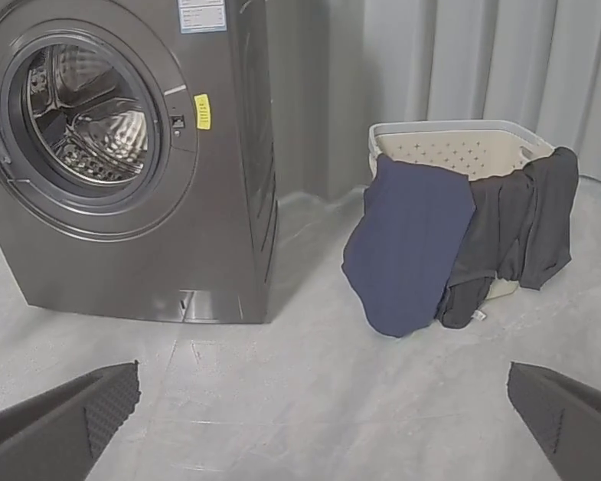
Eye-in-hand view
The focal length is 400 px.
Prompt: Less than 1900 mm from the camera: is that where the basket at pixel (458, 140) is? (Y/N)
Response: Y

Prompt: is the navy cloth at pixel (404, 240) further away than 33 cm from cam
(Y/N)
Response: Y

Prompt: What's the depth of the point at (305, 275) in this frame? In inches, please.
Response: 39.3 in

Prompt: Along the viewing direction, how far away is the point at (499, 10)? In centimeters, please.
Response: 95.7 cm

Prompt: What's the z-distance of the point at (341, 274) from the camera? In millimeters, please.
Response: 993 mm

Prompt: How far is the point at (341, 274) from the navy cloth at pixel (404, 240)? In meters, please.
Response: 0.318 m

